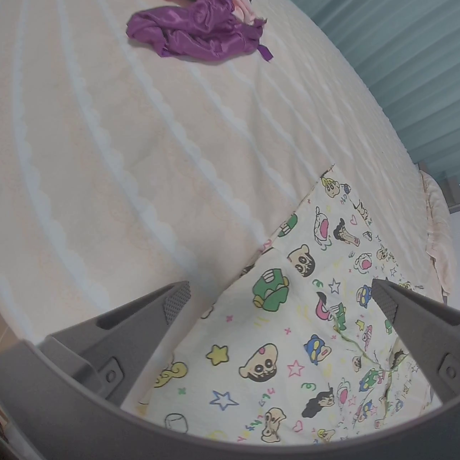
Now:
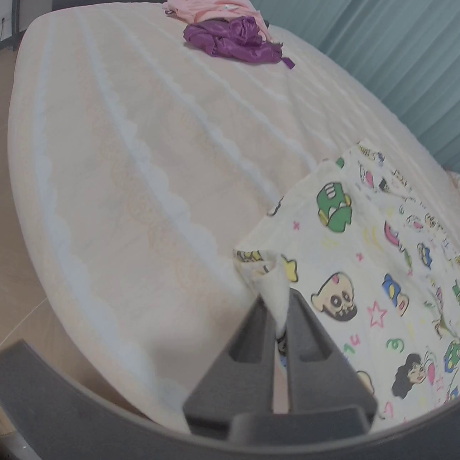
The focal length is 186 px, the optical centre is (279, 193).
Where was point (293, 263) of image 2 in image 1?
[225, 348]
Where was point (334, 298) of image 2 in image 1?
[257, 367]
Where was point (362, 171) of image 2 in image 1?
[317, 221]
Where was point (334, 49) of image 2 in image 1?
[331, 21]
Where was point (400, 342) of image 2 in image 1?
[313, 385]
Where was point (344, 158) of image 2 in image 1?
[299, 213]
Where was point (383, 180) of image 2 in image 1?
[341, 221]
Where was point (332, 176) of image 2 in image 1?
[272, 263]
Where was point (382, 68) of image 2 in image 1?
[379, 52]
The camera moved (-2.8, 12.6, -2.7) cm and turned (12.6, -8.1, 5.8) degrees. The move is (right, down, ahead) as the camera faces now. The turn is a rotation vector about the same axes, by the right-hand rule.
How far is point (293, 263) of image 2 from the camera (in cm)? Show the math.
Match in image 1: (225, 348)
Lens distortion: too large to triangulate
Depth by eye: about 13.7 cm
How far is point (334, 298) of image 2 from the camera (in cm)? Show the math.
Match in image 1: (257, 367)
Lens distortion: too large to triangulate
Depth by eye: about 13.4 cm
